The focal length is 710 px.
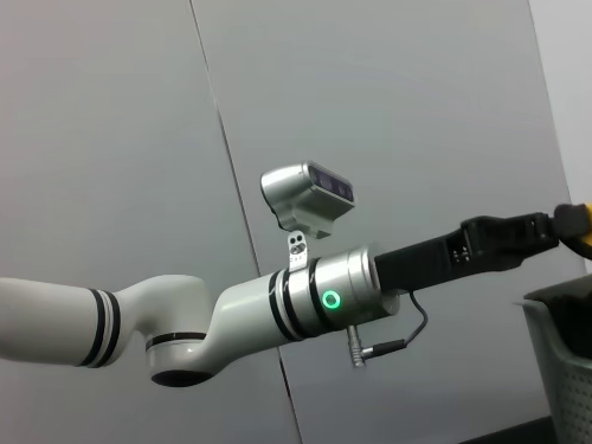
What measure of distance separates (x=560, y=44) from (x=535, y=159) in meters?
0.134

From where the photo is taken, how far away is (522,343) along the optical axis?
848 millimetres

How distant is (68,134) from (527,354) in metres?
0.576

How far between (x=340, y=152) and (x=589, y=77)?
28.0 cm

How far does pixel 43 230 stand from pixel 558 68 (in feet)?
1.950

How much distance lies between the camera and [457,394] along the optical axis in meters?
0.836

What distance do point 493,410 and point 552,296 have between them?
352 mm

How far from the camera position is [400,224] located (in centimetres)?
82.6

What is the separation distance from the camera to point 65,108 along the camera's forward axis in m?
0.757

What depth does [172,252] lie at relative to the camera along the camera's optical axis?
0.778m

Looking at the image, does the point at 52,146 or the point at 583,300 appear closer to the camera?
the point at 583,300

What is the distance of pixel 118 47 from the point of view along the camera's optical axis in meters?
0.767

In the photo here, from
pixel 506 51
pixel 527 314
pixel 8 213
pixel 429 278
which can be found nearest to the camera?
pixel 429 278

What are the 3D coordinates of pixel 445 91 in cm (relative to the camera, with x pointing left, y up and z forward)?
(-17.5, 15.2, 83.9)

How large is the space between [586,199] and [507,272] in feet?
0.408

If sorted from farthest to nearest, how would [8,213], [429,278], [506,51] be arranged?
[506,51] → [8,213] → [429,278]

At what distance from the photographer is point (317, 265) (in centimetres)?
52.3

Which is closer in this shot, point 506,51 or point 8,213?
point 8,213

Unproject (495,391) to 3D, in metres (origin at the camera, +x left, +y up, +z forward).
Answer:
(-0.238, -0.202, 0.845)

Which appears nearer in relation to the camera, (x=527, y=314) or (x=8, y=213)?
(x=527, y=314)

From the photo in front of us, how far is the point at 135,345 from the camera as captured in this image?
77.4 centimetres

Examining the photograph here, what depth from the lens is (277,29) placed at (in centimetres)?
80.2

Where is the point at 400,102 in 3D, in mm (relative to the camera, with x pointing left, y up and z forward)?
(-121, 138, 828)
